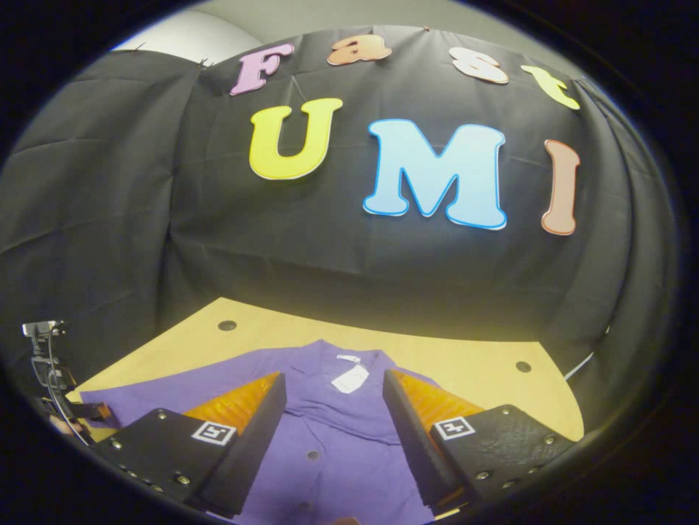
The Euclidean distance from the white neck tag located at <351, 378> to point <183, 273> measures 79.8 centimeters.
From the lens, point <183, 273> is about 77.5 centimeters away.
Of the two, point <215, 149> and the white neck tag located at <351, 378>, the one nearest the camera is the white neck tag located at <351, 378>.
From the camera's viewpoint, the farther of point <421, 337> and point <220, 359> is point <421, 337>.
